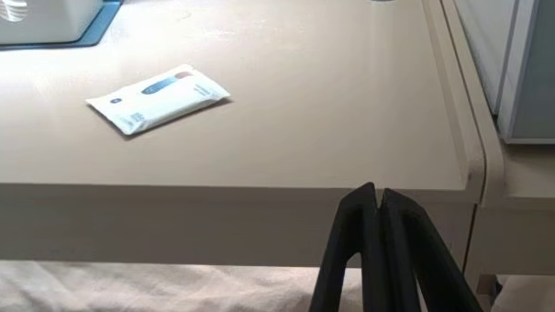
pixel <460, 42> or the beige table at <308, 126> in front - The beige table at <308, 126>.
which nearer pixel <252, 11> or pixel <469, 60> - Pixel <469, 60>.
farther object (pixel <114, 128> | pixel <542, 51>) - Pixel <114, 128>.
the beige table at <308, 126>–pixel <252, 11> distance - 34.2 cm.
distance from pixel <381, 79> to pixel <128, 63> - 30.2 cm.
